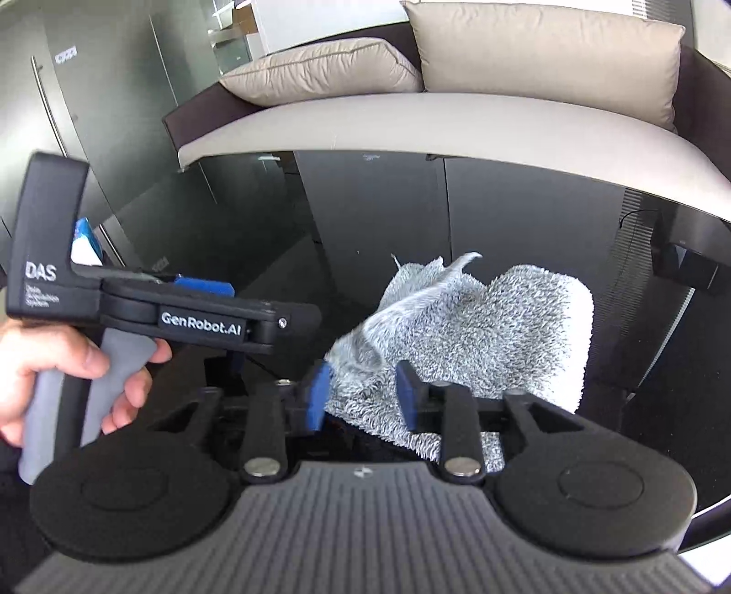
Estimate the distance between the camera and pixel (514, 239). [cm] Just the number. -> 29.1
Nearer to camera: pixel (417, 51), or pixel (217, 315)? -> pixel (217, 315)
Could you estimate how far pixel (304, 74) is from the camera, in cm? Just the number. -> 115.1
Work out how far pixel (585, 254) is from the camera's viewpoint. [cm] Just the number. -> 25.7
Pixel (604, 140): less than 80 cm from camera? Reply YES or NO. -> YES
Does pixel (484, 129) lie beyond 30 cm of the camera? Reply YES or NO. -> YES
